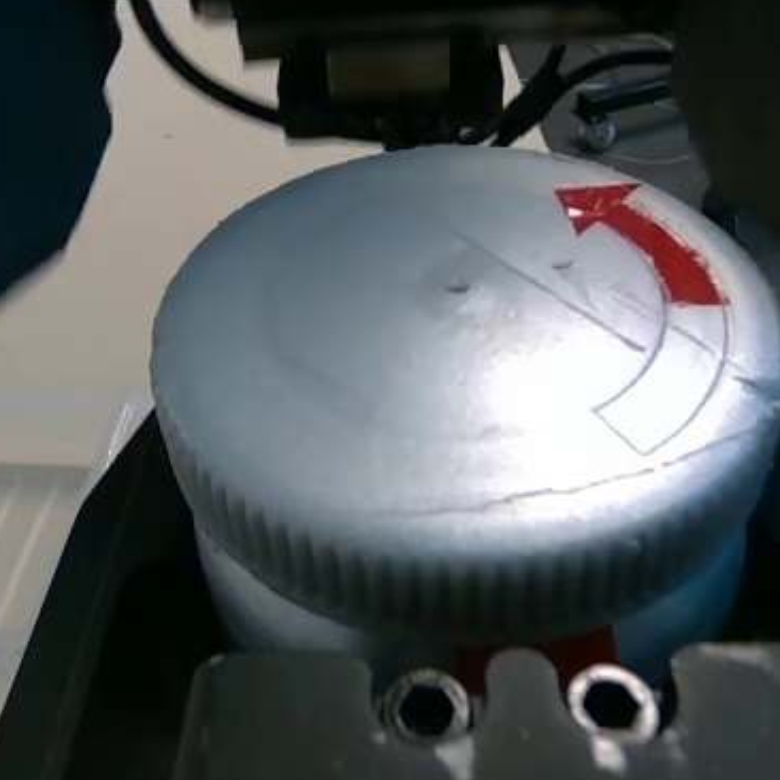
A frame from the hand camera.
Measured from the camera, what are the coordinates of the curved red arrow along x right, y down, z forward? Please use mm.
(25, -14, 101)

